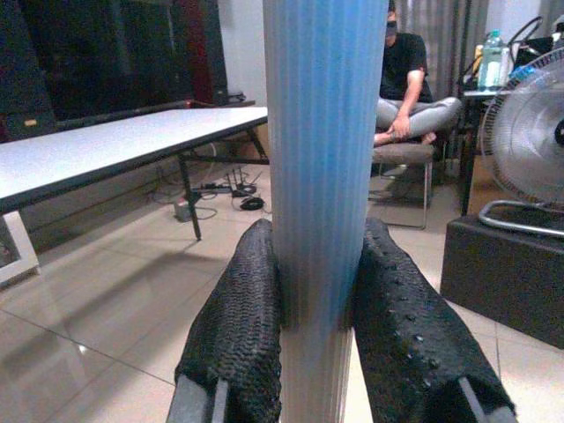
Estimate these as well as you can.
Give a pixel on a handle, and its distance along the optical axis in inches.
<322, 159>, 2.6 inches
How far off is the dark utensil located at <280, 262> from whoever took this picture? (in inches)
Can't see any dark utensil.
